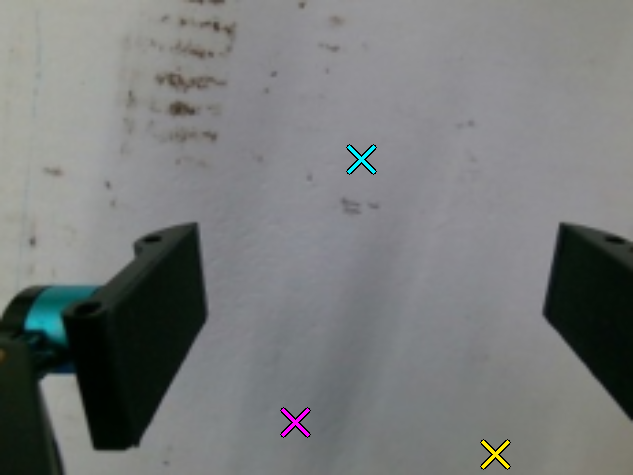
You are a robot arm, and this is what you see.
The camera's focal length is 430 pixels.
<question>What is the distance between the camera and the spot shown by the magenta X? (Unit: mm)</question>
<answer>198</answer>
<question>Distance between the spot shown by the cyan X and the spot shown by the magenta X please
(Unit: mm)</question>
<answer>122</answer>
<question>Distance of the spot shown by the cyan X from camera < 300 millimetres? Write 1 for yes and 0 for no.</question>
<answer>1</answer>
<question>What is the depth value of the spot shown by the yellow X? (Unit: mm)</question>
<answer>196</answer>
